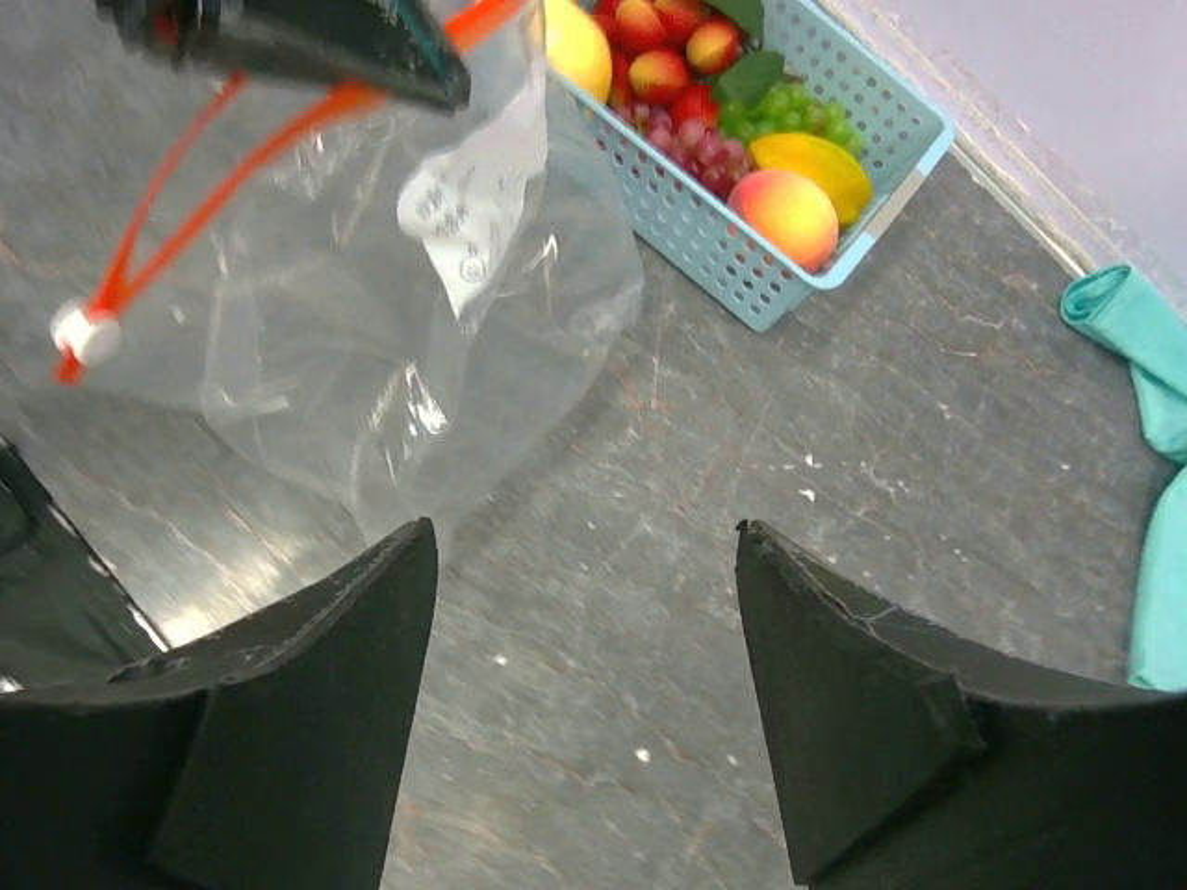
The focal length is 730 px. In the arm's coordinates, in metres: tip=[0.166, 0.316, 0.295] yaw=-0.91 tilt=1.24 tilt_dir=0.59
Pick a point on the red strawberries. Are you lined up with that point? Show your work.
Red strawberries: pixel (650, 76)
Going straight down, the gripper lands at: (479, 643)
Offset right in the picture ~ 0.092 m
Offset up in the picture ~ 0.378 m
Picture right, in the arm's axes = (cos(yaw), sin(yaw)) = (cos(-0.91), sin(-0.91)) = (0.614, -0.790)
Picture up, in the arm's axes = (-sin(yaw), cos(yaw)) = (0.790, 0.614)
Move = offset right * picture right + offset up * picture up = 0.092 * (0.614, -0.790) + 0.378 * (0.790, 0.614) = (0.355, 0.159) m
Goal = tip + move = (0.166, 0.316) + (0.355, 0.159) = (0.521, 0.475) m
Length of the move = sqrt(0.355**2 + 0.159**2) = 0.389 m
Lined up (within 0.02 m)? 0.389 >= 0.02, so no
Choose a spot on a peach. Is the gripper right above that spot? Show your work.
Peach: pixel (779, 217)
Going straight down, the gripper lands at: (479, 643)
Offset right in the picture ~ 0.172 m
Offset up in the picture ~ 0.262 m
Picture right, in the arm's axes = (cos(yaw), sin(yaw)) = (cos(-0.91), sin(-0.91)) = (0.614, -0.790)
Picture up, in the arm's axes = (-sin(yaw), cos(yaw)) = (0.790, 0.614)
Move = offset right * picture right + offset up * picture up = 0.172 * (0.614, -0.790) + 0.262 * (0.790, 0.614) = (0.313, 0.025) m
Goal = tip + move = (0.166, 0.316) + (0.313, 0.025) = (0.479, 0.341) m
Length of the move = sqrt(0.313**2 + 0.025**2) = 0.314 m
Lined up (within 0.02 m)? 0.314 >= 0.02, so no
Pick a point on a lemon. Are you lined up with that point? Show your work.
Lemon: pixel (579, 52)
Going straight down, the gripper lands at: (479, 643)
Offset right in the picture ~ 0.040 m
Offset up in the picture ~ 0.376 m
Picture right, in the arm's axes = (cos(yaw), sin(yaw)) = (cos(-0.91), sin(-0.91)) = (0.614, -0.790)
Picture up, in the arm's axes = (-sin(yaw), cos(yaw)) = (0.790, 0.614)
Move = offset right * picture right + offset up * picture up = 0.040 * (0.614, -0.790) + 0.376 * (0.790, 0.614) = (0.322, 0.199) m
Goal = tip + move = (0.166, 0.316) + (0.322, 0.199) = (0.488, 0.515) m
Length of the move = sqrt(0.322**2 + 0.199**2) = 0.379 m
Lined up (within 0.02 m)? 0.379 >= 0.02, so no
